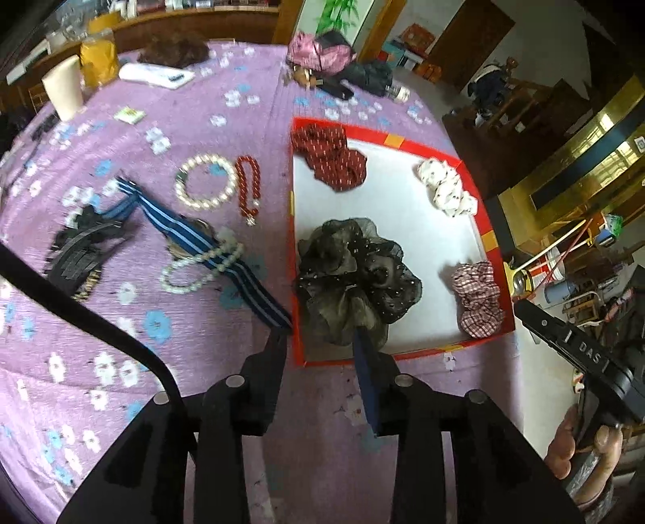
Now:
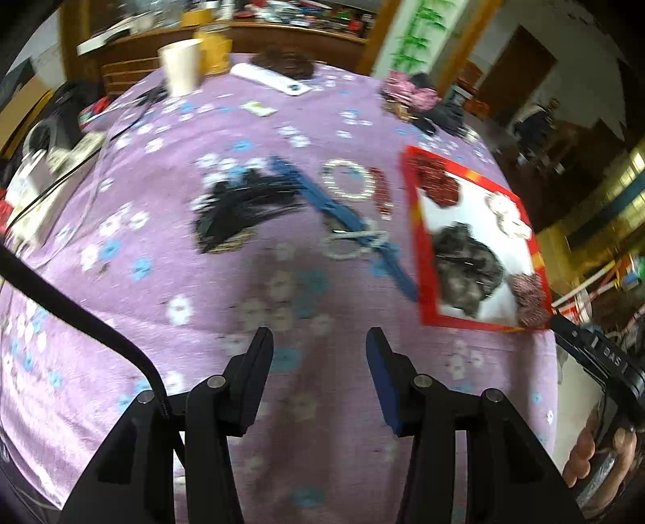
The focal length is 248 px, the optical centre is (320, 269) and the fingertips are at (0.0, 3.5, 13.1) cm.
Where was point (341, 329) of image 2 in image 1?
[185, 382]
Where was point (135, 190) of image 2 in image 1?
[20, 245]
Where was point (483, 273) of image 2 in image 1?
[385, 289]
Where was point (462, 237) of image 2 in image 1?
[339, 242]
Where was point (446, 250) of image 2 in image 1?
[316, 265]
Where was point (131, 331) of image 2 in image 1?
[33, 390]
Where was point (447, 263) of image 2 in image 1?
[309, 286]
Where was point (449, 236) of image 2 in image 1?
[316, 244]
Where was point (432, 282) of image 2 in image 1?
[296, 314]
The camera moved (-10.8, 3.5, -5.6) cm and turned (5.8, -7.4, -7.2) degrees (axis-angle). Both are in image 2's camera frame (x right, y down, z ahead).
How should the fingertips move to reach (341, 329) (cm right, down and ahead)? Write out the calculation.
Same point in image 1: (185, 382)
Lens distortion: too large to triangulate
Estimated depth: about 21.2 cm
Right of the camera = (x - centre x) * depth / focal length = (341 - 320) * 21.2 / 248 = 1.8 cm
Down from the camera = (y - centre y) * depth / focal length = (329 - 269) * 21.2 / 248 = 5.1 cm
Offset = (right, down, depth) - fingertips = (1.8, 5.1, 21.2) - (0.0, 3.5, 13.1) = (1.8, 1.6, 8.1) cm
Would closing now pinch that exact spot? no
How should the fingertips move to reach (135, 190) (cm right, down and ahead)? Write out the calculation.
Same point in image 1: (20, 245)
Lens distortion: too large to triangulate
Estimated depth: about 22.0 cm
Right of the camera: about -21.7 cm
Down from the camera: about -9.3 cm
Offset = (right, down, depth) - fingertips = (-21.7, -9.3, 22.0) - (0.0, 3.5, 13.1) = (-21.7, -12.8, 8.9) cm
Would closing now pinch that exact spot? no
